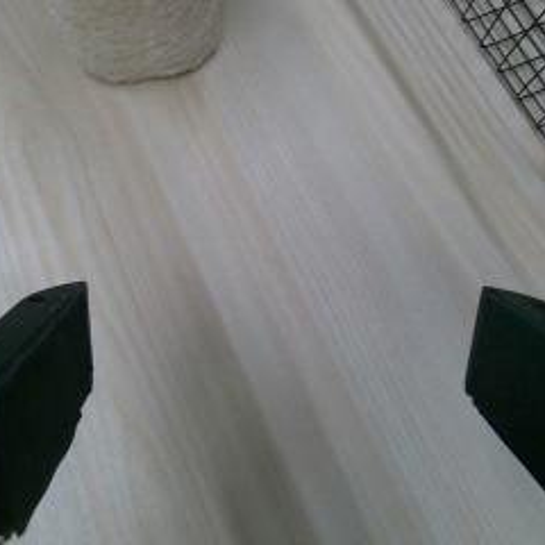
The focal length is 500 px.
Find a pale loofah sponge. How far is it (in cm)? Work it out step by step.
Pixel: (141, 39)
Edges: (73, 40), (216, 40)
Apparent span = 216 - 73 = 143 px
True span: about 5.1 cm
Depth = focal length * true span / apparent span = 500 * 5.1 / 143 = 17.8 cm
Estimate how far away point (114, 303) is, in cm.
16.2
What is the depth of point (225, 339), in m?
0.16
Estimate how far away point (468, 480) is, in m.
0.15
